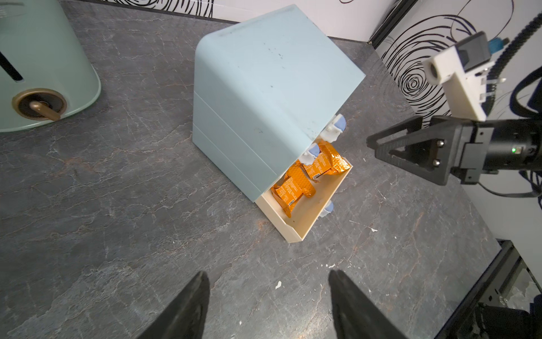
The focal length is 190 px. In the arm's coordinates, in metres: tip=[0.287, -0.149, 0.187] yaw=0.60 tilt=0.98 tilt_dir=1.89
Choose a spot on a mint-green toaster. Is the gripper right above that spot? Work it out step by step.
Mint-green toaster: at (49, 81)
Spot straight below the gripper: (216, 274)
Error right in the image: about -0.199 m
Error up in the image: about 0.171 m
Image right, in the arm's axes = (cos(yaw), sin(yaw)) = (cos(0.60), sin(0.60)) = (0.825, 0.565)
Image up, in the arm's axes = (-sin(yaw), cos(yaw)) = (-0.565, 0.825)
Move = error right * image right + error up * image up = -0.199 * (0.825, 0.565) + 0.171 * (-0.565, 0.825) = (-0.261, 0.029) m
New position = tip + move = (0.287, -0.149) + (-0.261, 0.029) = (0.026, -0.120) m
Distance to move = sqrt((-0.261)^2 + 0.029^2) = 0.263 m
Lined up (within 0.02 m)? 0.263 >= 0.02, so no
